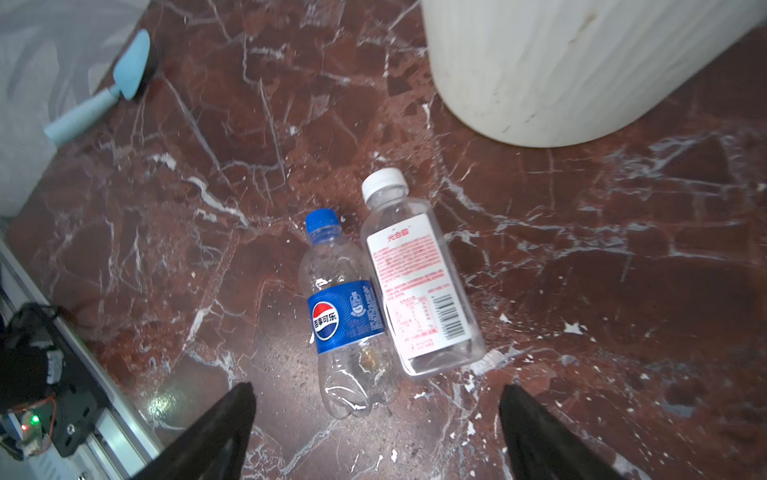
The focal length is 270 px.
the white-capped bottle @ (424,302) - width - 60 mm
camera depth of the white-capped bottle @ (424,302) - 198 mm
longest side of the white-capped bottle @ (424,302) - 154 mm
